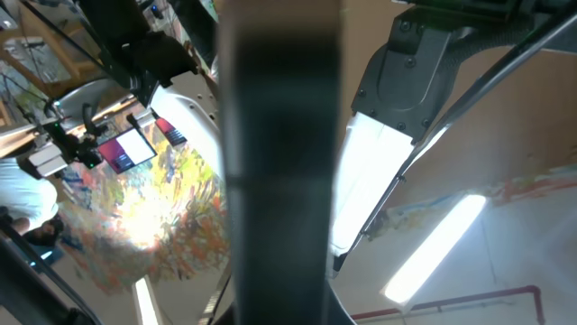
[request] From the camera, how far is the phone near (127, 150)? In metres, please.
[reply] 2.257 metres.
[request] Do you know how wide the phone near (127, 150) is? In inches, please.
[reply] The phone near (127, 150): about 10.2 inches.
